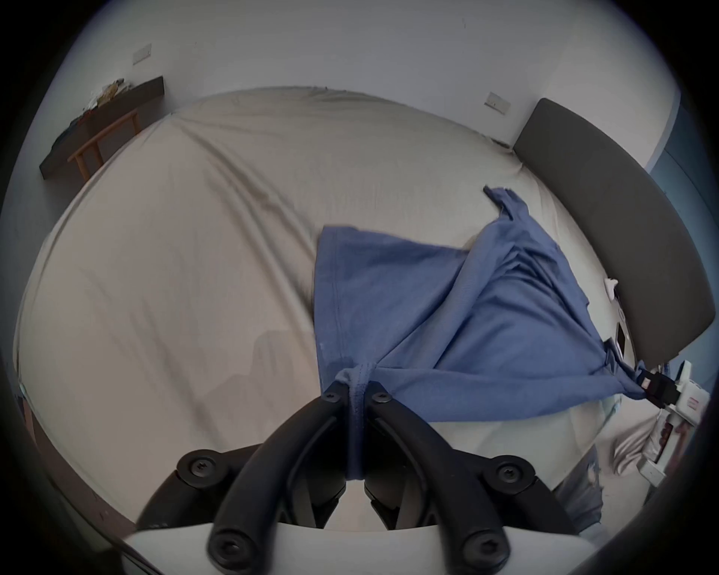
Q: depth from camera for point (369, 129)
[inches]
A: About 19 inches.
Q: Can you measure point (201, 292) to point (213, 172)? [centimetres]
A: Straight line: 23 centimetres.
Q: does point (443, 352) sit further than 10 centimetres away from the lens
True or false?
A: True
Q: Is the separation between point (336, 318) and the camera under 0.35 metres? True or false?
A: True
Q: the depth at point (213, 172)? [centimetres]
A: 26 centimetres from the camera.
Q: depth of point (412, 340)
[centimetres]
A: Somewhere near 18 centimetres.
